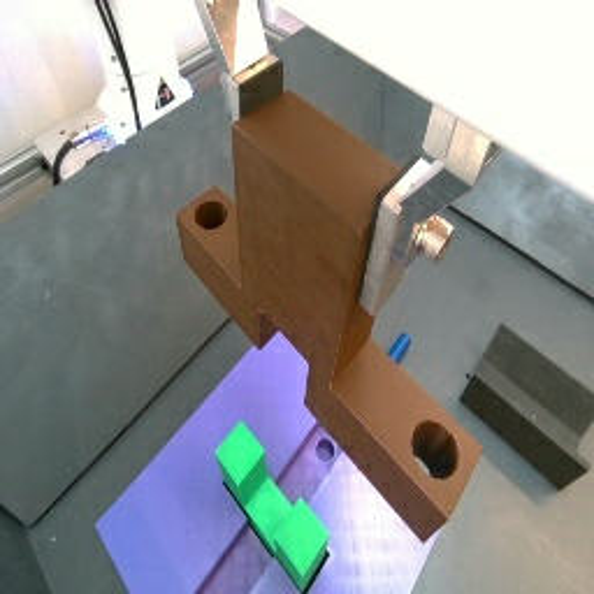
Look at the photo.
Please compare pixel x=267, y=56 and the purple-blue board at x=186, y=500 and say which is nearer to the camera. pixel x=267, y=56
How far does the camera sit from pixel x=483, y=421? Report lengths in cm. It's roughly 42.4 centimeters from the lens.
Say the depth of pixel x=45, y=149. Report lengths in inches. Estimated at 25.9 inches.
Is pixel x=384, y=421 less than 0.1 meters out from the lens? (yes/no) No.
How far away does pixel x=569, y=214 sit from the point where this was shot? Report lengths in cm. That's 51.5 centimeters.
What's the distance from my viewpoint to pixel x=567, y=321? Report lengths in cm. Around 49.2 centimeters.
